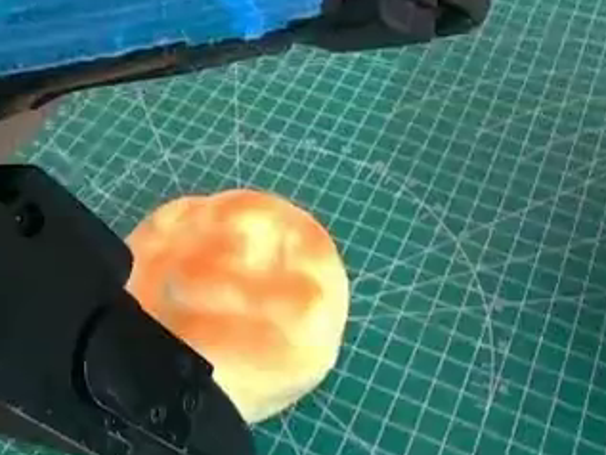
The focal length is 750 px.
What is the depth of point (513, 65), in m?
0.35
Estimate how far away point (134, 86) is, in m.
0.34
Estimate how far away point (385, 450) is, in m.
0.23
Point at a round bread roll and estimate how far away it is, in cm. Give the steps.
Pixel: (238, 270)
Edge pixels: (173, 201), (327, 371)
Span in pixels = √((327 - 173)² + (371 - 201)²) = 229 px
Physical span ≈ 7.4 cm
Depth = focal length · physical span / span in pixels = 750 · 7.4 / 229 = 24.2 cm
